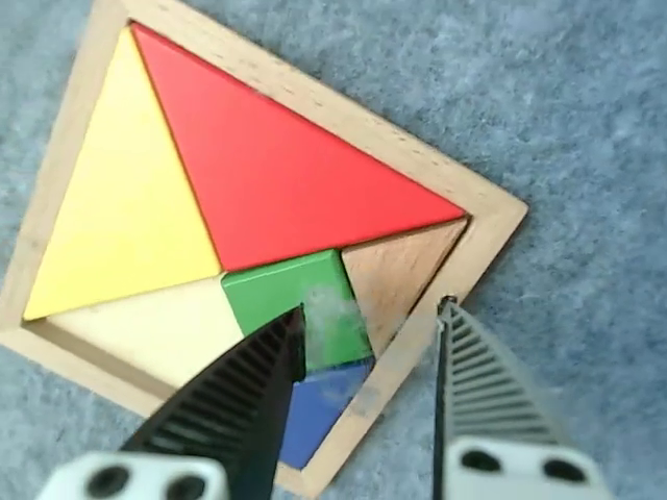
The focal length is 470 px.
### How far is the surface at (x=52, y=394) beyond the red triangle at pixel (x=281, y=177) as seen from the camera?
Approximately 46 mm.

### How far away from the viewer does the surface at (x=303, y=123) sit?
Close to 121 mm.

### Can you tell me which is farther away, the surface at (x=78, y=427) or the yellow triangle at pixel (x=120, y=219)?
The surface at (x=78, y=427), by depth.

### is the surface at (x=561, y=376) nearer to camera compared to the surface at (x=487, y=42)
no

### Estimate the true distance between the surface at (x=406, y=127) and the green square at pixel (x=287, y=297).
approx 58 mm

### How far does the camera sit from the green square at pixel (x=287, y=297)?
Around 136 mm.

